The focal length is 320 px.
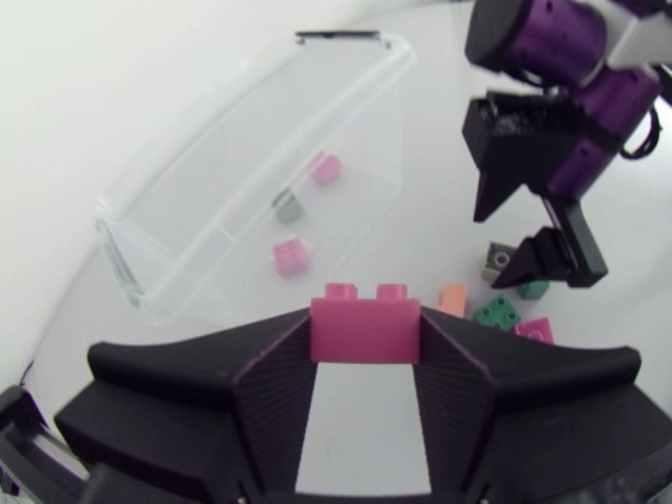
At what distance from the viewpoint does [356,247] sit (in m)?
0.34

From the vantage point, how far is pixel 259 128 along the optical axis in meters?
0.34

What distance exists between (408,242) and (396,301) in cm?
23.4

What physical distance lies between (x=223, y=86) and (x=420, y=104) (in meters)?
0.29

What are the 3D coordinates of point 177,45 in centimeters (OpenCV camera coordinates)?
(-31.3, -37.9, 45.3)

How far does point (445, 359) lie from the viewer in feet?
0.22

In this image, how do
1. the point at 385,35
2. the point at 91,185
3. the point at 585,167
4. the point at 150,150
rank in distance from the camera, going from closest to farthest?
the point at 585,167 < the point at 385,35 < the point at 150,150 < the point at 91,185

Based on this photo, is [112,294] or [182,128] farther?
[112,294]

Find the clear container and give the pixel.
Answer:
[126, 244]

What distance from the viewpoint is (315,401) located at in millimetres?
268

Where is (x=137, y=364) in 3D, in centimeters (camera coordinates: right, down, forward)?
(-3.2, 1.9, 4.2)

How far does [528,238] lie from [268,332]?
17.3 centimetres

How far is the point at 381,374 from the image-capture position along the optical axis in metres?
0.26

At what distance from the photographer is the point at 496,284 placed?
22.7 centimetres

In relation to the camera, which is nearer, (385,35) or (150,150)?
(385,35)

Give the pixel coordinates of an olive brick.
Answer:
[289,209]

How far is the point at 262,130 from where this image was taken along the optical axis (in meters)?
0.34

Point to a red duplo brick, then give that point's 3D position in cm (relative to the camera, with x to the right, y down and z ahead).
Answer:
(364,322), at (0.8, 2.2, 9.5)

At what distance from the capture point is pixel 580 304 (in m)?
0.23

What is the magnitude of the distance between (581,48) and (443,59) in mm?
486
